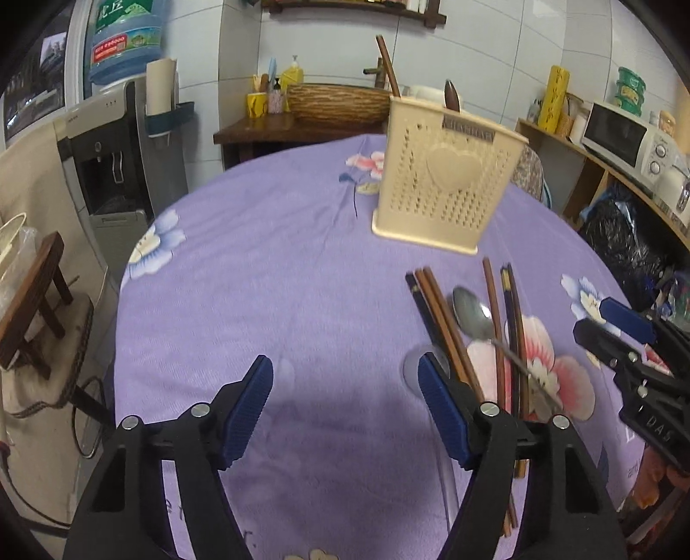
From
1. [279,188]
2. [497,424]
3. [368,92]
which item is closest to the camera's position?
[497,424]

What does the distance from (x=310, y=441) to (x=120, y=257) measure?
100.6 centimetres

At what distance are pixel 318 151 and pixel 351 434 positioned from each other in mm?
503

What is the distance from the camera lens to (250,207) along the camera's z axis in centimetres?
31.0

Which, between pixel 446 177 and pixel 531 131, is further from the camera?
pixel 531 131

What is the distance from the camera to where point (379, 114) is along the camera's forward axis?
2.353ft

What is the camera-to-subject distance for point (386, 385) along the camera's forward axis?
0.565 feet

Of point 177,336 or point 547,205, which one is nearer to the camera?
point 177,336

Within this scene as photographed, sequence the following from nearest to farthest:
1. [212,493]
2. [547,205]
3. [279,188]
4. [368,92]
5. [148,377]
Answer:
[212,493] < [148,377] < [279,188] < [368,92] < [547,205]

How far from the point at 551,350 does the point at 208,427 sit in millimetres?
283

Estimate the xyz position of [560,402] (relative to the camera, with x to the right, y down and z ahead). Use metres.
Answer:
(0.191, 0.102, 0.161)

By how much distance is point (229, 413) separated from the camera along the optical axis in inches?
2.83

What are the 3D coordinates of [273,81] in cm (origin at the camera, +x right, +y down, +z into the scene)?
(-30.9, -88.2, 84.0)

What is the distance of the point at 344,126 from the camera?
0.72 metres

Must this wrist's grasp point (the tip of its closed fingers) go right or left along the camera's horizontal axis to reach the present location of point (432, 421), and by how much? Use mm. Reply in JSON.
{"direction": "right", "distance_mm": 58}

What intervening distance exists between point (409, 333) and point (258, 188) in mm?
288

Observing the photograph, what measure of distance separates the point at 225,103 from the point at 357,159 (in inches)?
24.25

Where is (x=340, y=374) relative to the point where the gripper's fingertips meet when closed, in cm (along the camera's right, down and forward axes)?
(-0.4, 2.4, 4.4)

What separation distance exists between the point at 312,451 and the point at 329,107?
2.699 feet

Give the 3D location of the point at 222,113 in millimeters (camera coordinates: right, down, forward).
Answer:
(-416, -595, 680)

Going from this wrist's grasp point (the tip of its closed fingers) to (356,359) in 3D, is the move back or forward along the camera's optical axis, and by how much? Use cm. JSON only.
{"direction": "forward", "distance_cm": 5.4}

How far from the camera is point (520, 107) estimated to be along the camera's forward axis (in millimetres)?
875

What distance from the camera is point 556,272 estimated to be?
0.30 metres

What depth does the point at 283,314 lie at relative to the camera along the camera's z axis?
20.5 cm

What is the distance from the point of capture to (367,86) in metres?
0.90

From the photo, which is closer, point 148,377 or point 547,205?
point 148,377

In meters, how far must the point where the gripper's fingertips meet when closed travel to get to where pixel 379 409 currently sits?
0.06
